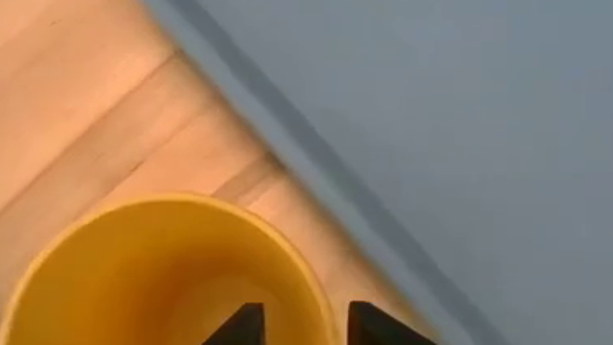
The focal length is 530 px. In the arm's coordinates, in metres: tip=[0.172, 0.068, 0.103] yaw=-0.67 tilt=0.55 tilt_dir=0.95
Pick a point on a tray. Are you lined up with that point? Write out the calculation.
Tray: at (501, 89)
Spot straight below the gripper: (283, 336)
Offset right in the image ≈ 0.095 m
Offset up in the image ≈ 0.104 m
Image right, in the arm's axes = (cos(yaw), sin(yaw)) = (cos(-0.67), sin(-0.67)) = (0.784, -0.621)
Image up, in the arm's axes = (-sin(yaw), cos(yaw)) = (0.621, 0.784)
Move = offset right × image right + offset up × image up = 0.095 × (0.784, -0.621) + 0.104 × (0.621, 0.784) = (0.139, 0.023) m
New position = tip + move = (0.172, 0.068) + (0.139, 0.023) = (0.311, 0.091) m
Distance to move = √(0.139² + 0.023²) = 0.141 m
Lined up (within 0.02 m)? 0.141 ≥ 0.02, so no
